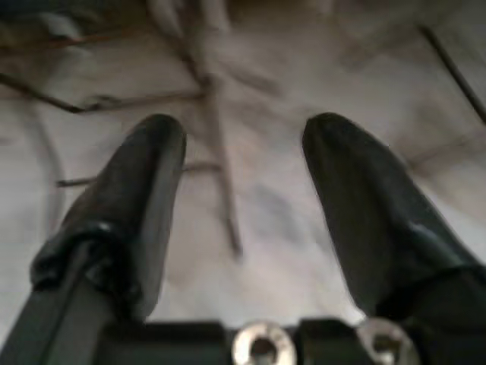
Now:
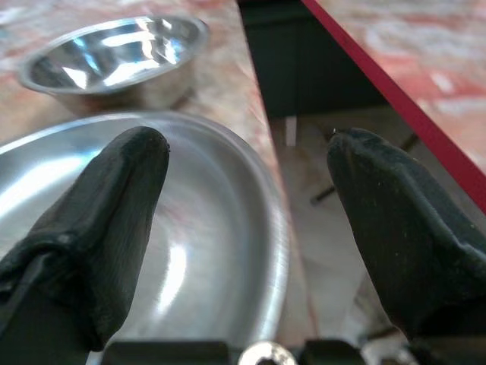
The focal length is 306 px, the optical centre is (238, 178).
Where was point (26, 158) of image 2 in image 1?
out of view
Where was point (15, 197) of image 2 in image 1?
out of view
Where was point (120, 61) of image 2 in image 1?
out of view
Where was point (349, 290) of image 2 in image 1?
hidden
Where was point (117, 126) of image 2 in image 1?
out of view
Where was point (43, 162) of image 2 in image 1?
out of view
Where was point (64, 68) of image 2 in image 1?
out of view
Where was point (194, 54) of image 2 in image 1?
out of view
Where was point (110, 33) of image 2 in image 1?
out of view
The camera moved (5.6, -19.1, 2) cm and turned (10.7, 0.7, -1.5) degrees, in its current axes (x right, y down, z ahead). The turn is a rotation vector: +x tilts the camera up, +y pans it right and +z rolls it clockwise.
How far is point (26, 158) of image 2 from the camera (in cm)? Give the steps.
Same point in image 1: out of view, so can't triangulate
Depth ≈ 18.5 cm
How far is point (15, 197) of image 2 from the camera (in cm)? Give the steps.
Same point in image 1: out of view, so can't triangulate
Depth ≈ 18.1 cm
